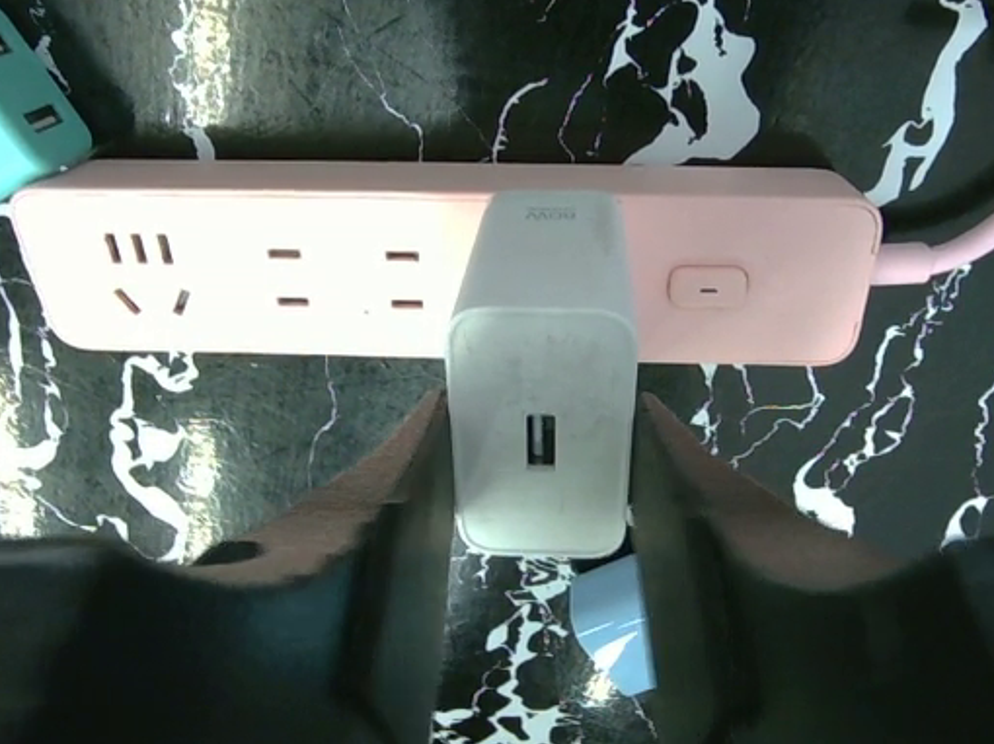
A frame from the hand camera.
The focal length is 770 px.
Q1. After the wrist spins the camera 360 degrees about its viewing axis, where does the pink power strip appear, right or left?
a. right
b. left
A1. b

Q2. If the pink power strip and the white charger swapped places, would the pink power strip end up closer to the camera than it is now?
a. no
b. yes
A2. b

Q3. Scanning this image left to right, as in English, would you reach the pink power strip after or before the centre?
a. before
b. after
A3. a

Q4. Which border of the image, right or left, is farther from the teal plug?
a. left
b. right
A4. b

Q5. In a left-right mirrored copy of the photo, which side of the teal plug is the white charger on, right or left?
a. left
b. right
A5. a

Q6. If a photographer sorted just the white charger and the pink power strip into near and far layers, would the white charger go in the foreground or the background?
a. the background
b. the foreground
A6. b

